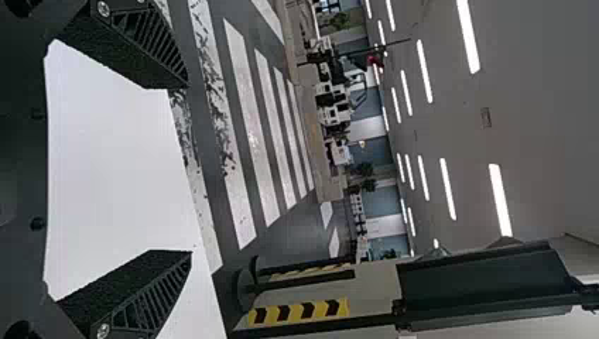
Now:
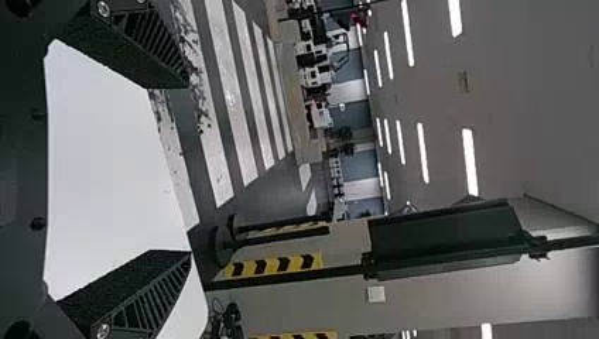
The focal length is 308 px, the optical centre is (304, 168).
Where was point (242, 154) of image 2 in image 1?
[264, 194]
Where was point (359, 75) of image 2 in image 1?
[377, 112]
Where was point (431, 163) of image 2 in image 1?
[457, 198]
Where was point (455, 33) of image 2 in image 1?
[473, 70]
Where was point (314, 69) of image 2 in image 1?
[333, 108]
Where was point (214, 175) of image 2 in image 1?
[237, 218]
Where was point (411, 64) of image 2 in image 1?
[430, 101]
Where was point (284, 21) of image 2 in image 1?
[303, 65]
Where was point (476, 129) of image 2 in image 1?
[503, 164]
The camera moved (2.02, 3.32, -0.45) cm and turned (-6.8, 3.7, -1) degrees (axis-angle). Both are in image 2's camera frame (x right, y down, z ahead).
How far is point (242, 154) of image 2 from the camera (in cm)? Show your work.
Same point in image 1: (264, 194)
Lens distortion: small
Without the rotation = (264, 194) rotated by (6.8, -3.7, 1) degrees = (244, 157)
Parallax in y = 157 - 154 = 3 px, too small to triangulate
Depth ≈ 334.0 cm
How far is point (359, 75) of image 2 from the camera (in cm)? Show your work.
Same point in image 1: (377, 112)
Lens distortion: small
Without the rotation = (377, 112) rotated by (6.8, -3.7, 1) degrees = (359, 75)
Parallax in x = 359 - 359 = 0 px, too small to triangulate
Depth ≈ 1356.4 cm
